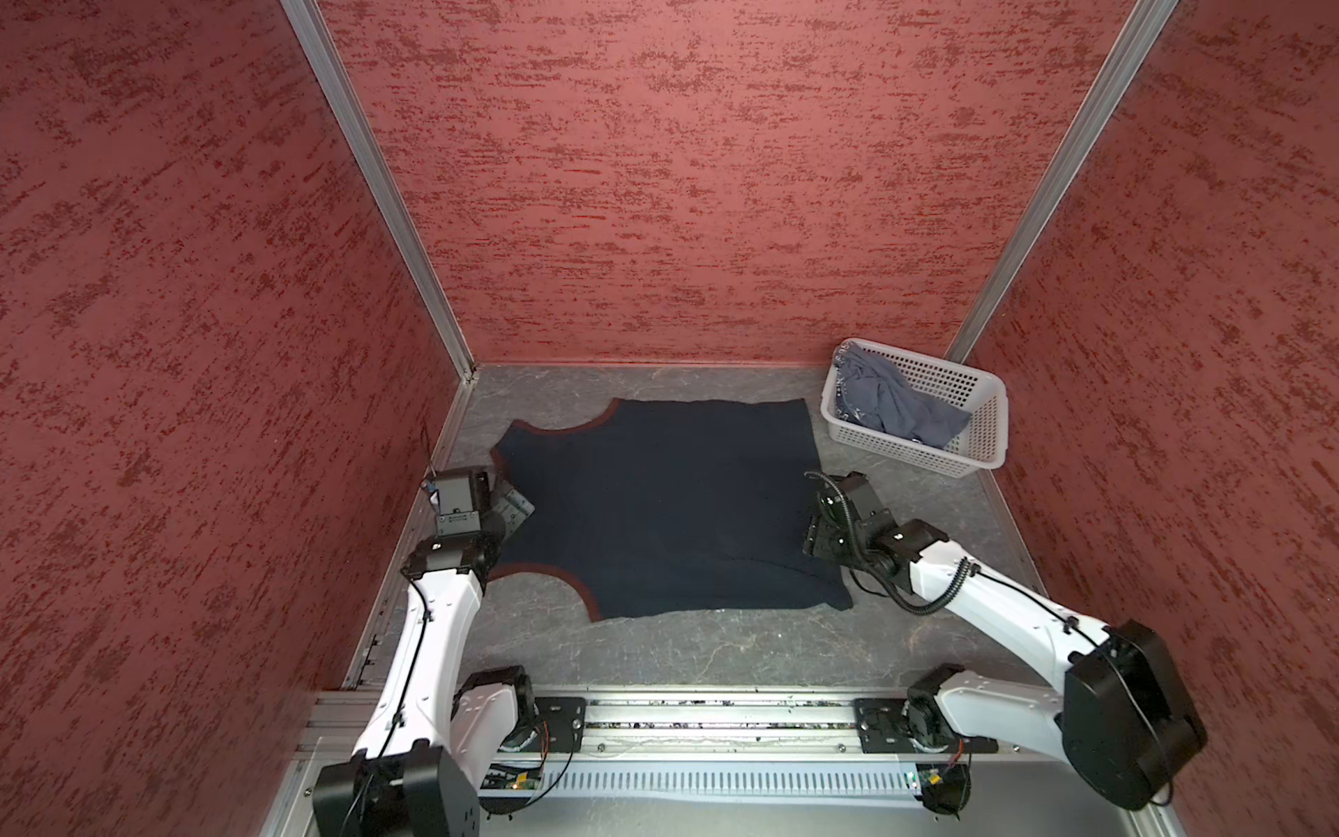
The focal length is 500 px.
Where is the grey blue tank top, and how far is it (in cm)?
(870, 390), 103.7 cm
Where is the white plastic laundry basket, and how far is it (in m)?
(917, 409), 1.093 m
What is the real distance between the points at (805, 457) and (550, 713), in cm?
65.9
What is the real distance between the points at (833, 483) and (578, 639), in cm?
49.3
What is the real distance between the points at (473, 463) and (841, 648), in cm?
79.0
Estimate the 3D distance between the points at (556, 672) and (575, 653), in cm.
3.8
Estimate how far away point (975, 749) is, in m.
0.734
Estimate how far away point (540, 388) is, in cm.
119.8
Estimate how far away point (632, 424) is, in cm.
111.8
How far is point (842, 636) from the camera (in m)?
0.845
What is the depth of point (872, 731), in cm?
74.6
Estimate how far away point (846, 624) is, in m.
0.855
